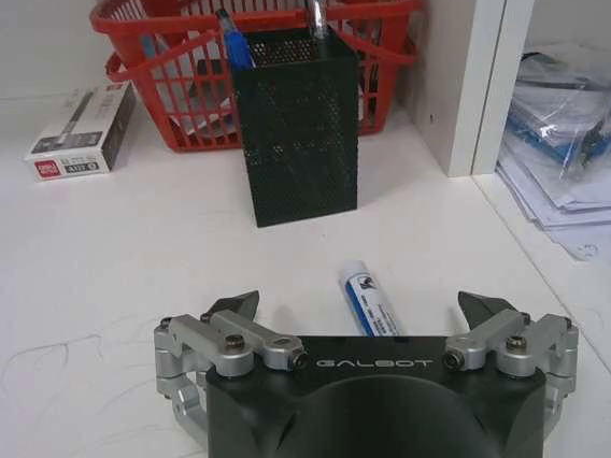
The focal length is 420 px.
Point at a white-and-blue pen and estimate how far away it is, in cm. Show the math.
Position in the image: (369, 302)
Edges: (351, 309), (385, 294)
Apparent size = sqrt((385 - 351)**2 + (309 - 294)**2) = 37 px
True size ~ 2.0 cm
Distance = focal length * true size / apparent size = 420 * 2.0 / 37 = 22.7 cm
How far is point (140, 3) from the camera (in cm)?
38.6
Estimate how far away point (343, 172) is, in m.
0.277
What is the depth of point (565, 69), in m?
0.399
